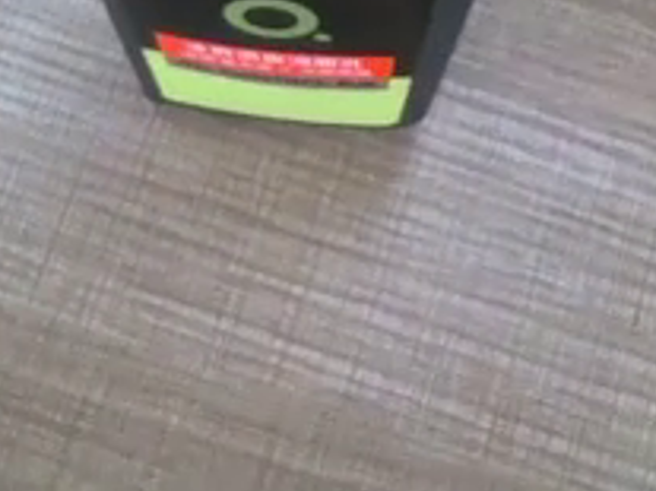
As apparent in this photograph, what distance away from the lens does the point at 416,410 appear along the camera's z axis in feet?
0.716

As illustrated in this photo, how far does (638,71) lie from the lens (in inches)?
9.16

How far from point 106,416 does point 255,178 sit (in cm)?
6.0

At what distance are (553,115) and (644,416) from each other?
68 mm

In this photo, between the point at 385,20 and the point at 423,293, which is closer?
the point at 385,20

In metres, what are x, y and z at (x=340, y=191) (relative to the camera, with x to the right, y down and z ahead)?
(0.002, -0.012, 0.227)

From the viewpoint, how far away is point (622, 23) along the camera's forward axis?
23.5cm

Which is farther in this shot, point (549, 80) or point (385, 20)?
point (549, 80)

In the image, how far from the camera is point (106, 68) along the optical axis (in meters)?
0.232

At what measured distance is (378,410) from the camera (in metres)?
0.218

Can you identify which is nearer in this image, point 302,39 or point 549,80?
point 302,39

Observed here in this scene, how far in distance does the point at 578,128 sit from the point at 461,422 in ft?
0.229

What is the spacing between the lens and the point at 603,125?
23.0cm

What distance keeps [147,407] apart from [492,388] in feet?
0.238

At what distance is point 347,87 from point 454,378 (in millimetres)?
67

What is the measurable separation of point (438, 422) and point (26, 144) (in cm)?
10.8

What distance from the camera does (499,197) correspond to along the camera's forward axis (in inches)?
8.93

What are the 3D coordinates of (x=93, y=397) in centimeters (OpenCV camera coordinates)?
(-5.0, 3.2, 21.7)

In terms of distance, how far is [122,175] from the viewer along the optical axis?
22.7cm

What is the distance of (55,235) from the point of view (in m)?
0.224

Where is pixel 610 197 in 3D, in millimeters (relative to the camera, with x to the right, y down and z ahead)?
(61, -11, 227)
